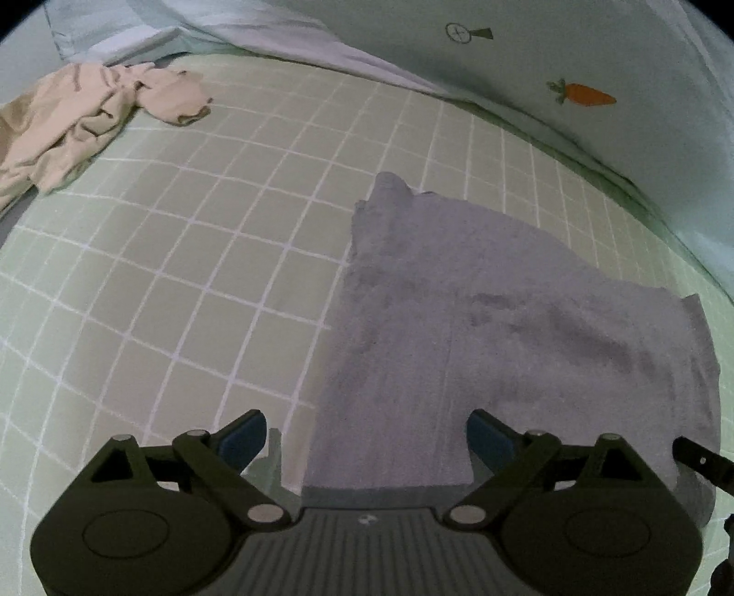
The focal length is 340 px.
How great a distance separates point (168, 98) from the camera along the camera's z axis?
0.243 m

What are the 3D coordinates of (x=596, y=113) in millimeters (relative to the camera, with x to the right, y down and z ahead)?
(252, -236, 251)

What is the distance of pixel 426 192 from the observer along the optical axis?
25.9 cm

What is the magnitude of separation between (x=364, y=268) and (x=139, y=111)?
0.308 metres

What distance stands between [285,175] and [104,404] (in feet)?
0.675

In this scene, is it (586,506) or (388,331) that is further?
(388,331)

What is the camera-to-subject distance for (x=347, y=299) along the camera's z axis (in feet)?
0.685

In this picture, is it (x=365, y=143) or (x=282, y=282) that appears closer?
(x=282, y=282)

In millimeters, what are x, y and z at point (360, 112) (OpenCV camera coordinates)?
(-4, -215, 289)

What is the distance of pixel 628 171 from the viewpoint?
0.983ft

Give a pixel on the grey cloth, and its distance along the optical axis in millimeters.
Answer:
[482,330], 210 millimeters

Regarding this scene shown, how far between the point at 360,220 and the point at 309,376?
4.62 inches

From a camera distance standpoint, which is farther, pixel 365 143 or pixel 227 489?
pixel 365 143

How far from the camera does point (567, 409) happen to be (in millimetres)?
196

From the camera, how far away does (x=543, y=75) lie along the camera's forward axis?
24.4cm

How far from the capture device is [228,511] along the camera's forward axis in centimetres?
6.0

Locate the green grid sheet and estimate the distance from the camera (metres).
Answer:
(193,284), 0.194 metres

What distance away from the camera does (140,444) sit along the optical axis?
0.504ft

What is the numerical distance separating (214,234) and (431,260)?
149mm
